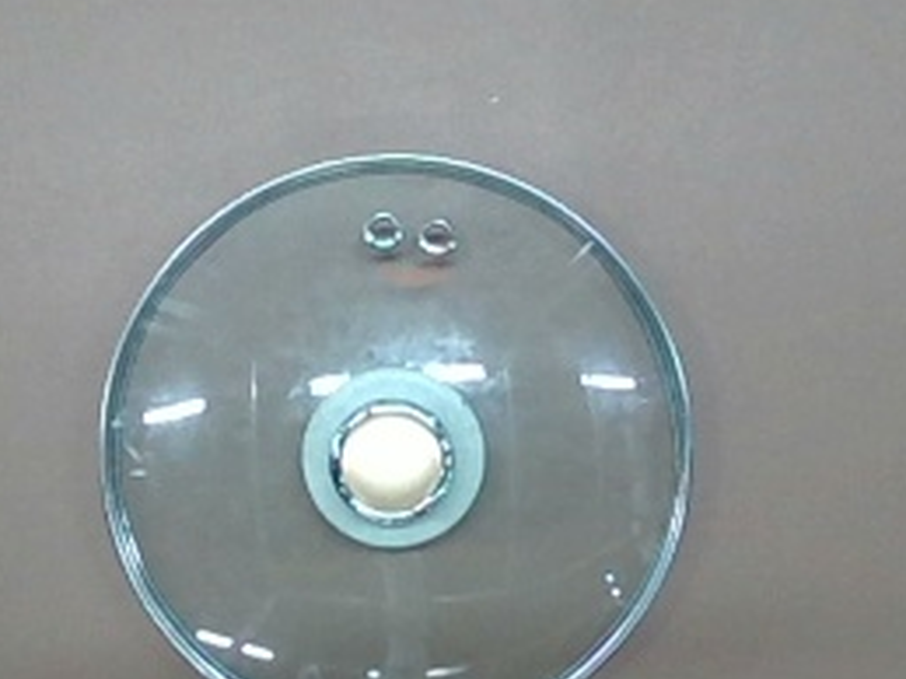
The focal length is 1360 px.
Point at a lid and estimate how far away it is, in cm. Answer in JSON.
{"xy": [404, 442], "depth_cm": 49.8}
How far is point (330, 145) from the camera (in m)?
0.54
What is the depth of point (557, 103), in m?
0.54
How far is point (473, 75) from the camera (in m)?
0.54
